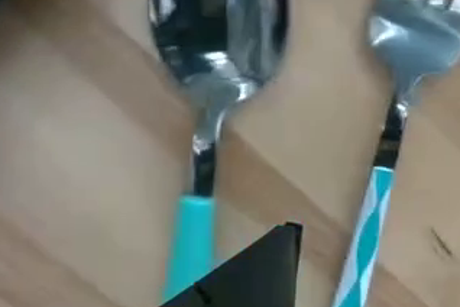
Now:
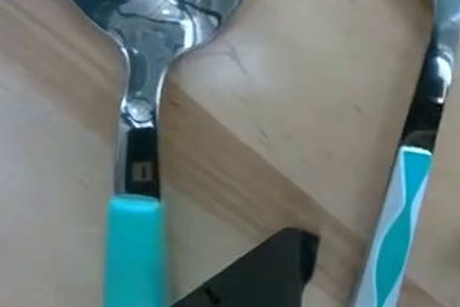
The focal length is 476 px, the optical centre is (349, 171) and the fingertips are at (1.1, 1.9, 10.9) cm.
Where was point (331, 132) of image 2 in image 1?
[327, 157]
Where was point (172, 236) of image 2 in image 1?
[218, 227]
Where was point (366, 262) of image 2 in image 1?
[349, 248]
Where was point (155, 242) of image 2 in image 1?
[206, 228]
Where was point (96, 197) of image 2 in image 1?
[171, 199]
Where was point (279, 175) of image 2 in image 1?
[292, 186]
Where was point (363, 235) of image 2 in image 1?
[348, 229]
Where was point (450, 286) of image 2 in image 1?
[409, 269]
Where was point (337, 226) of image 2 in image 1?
[329, 222]
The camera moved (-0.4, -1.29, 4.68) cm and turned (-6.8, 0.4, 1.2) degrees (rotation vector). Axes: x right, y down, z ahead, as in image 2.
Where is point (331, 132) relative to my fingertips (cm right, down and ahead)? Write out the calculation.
In image 1: (327, 157)
Lens distortion: small
Without the rotation = (327, 157) rotated by (6.8, -0.4, -1.2) degrees = (323, 100)
Disparity in y = 100 - 132 = -32 px
Pixels from centre = 100 - 171 = -71 px
Depth = (focal length · move down - pixels from centre · move ahead) / disparity = (476 · (-1.29) - (-71) · 4.68) / (-32) = (-614.04 - (-332.28)) / (-32) = -281.76 / (-32) = 8.8 cm
Right of the camera = (x - centre x) · depth / focal length = (331 - 349) · 8.8 / 476 = -0.3 cm
Down from the camera = (y - centre y) · depth / focal length = (132 - 171) · 8.8 / 476 = -0.7 cm
Offset = (right, down, depth) - fingertips = (-0.3, -0.7, 8.8) - (1.1, 1.9, 10.9) = (-1.4, -2.6, -2.1) cm
Between the fingers? no
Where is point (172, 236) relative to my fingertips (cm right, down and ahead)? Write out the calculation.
In image 1: (218, 227)
Lens distortion: small
Without the rotation = (218, 227) rotated by (6.8, -0.4, -1.2) degrees = (216, 173)
Disparity in y = 173 - 236 = -63 px
Pixels from centre = 173 - 171 = 2 px
Depth = (focal length · move down - pixels from centre · move ahead) / disparity = (476 · (-1.29) - 2 · 4.68) / (-63) = (-614.04 - 9.36) / (-63) = -623.4 / (-63) = 9.9 cm
Right of the camera = (x - centre x) · depth / focal length = (172 - 349) · 9.9 / 476 = -3.7 cm
Down from the camera = (y - centre y) · depth / focal length = (236 - 171) · 9.9 / 476 = 1.4 cm
Offset = (right, down, depth) - fingertips = (-3.7, 1.4, 9.9) - (1.1, 1.9, 10.9) = (-4.8, -0.5, -1.0) cm
Between the fingers? maybe
